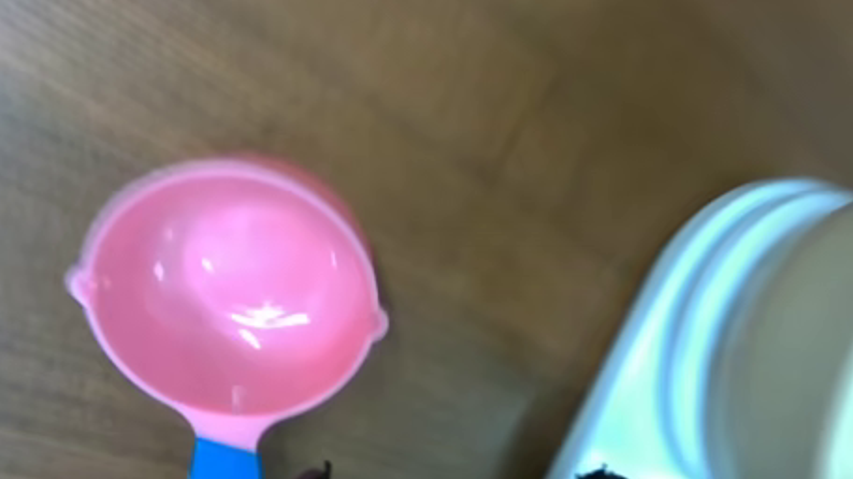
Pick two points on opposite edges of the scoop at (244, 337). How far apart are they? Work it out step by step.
Real span ≈ 6.8 cm
Edge pixels: (135, 383), (374, 283)
Span in pixels = √((374 - 135)² + (383 - 283)²) = 259 px
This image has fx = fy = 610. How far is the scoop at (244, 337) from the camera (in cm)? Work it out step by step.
Depth = focal length × real span / span in pixels = 610 × 6.8 / 259 = 16.0 cm
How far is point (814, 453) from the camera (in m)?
0.175
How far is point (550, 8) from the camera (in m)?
0.220
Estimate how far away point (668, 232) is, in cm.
26.3
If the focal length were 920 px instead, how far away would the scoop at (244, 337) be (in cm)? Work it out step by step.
Depth = focal length × real span / span in pixels = 920 × 6.8 / 259 = 24.2 cm
